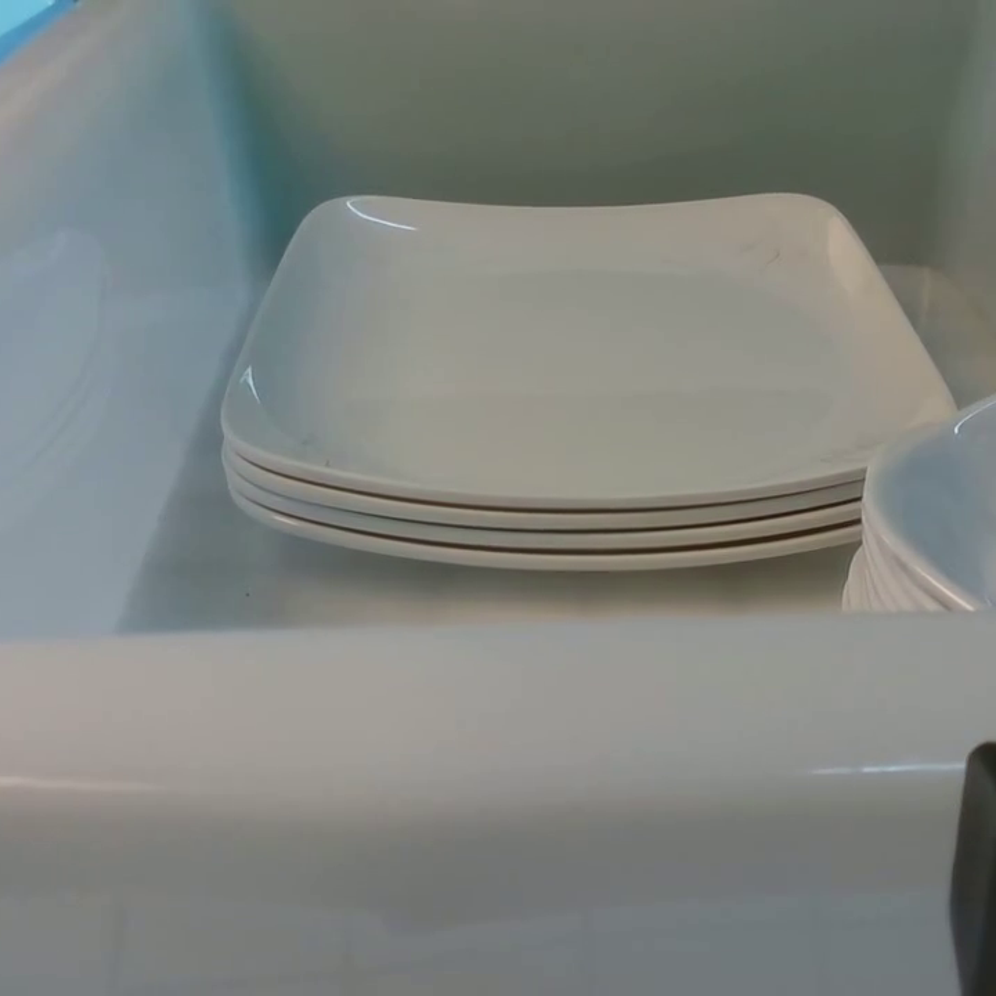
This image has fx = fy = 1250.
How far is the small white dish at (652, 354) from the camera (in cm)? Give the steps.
Real size ≈ 23.3 cm
Edges: (241, 354), (924, 351)
Size in the image = √((924 - 241)² + (354 - 351)²) = 683 px
Distance = focal length × real size / size in the image = 1250 × 23.3 / 683 = 42.6 cm
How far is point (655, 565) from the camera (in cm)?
36.6
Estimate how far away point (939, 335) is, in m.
0.55
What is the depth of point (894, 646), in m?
0.14
